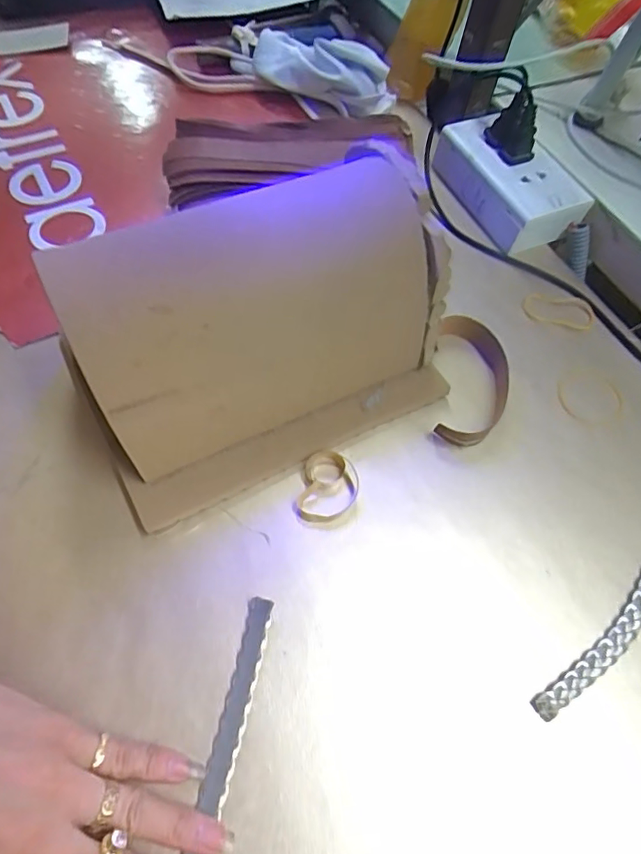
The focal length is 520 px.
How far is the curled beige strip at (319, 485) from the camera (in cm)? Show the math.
Edge pixels: (326, 451), (326, 524)
Real span ≈ 4.3 cm
Apparent span = 524 - 451 = 73 px
Depth = focal length * real span / apparent span = 520 * 4.3 / 73 = 30.6 cm
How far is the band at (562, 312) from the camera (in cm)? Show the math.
Edge pixels: (521, 303), (594, 319)
Real span ≈ 5.6 cm
Apparent span = sqrt((594 - 521)^2 + (319 - 303)^2) = 75 px
Depth = focal length * real span / apparent span = 520 * 5.6 / 75 = 38.8 cm
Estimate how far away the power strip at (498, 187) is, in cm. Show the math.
Edge pixels: (450, 124), (558, 238)
Real span ≈ 13.1 cm
Apparent span = sqrt((558 - 450)^2 + (238 - 124)^2) = 157 px
Depth = focal length * real span / apparent span = 520 * 13.1 / 157 = 43.4 cm
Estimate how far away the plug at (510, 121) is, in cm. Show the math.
Edge pixels: (521, 87), (521, 164)
Real span ≈ 6.0 cm
Apparent span = 164 - 87 = 77 px
Depth = focal length * real span / apparent span = 520 * 6.0 / 77 = 40.5 cm
